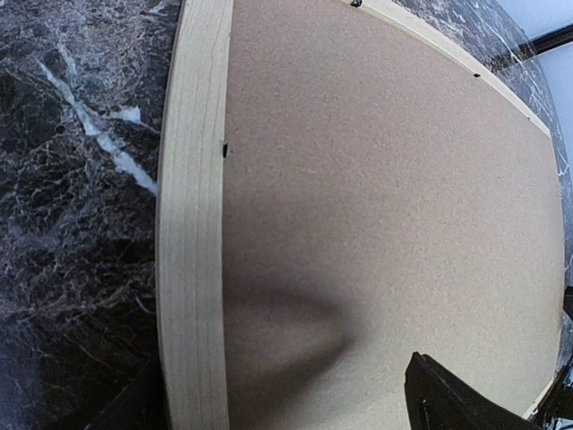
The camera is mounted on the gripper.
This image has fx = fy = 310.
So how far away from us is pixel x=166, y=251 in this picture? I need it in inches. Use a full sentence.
The distance from the camera to pixel x=166, y=251 is 4 inches.

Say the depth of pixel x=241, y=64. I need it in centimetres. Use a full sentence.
Seen from the camera, pixel x=241, y=64 lies at a depth of 12 centimetres.

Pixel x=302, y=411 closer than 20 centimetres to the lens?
yes

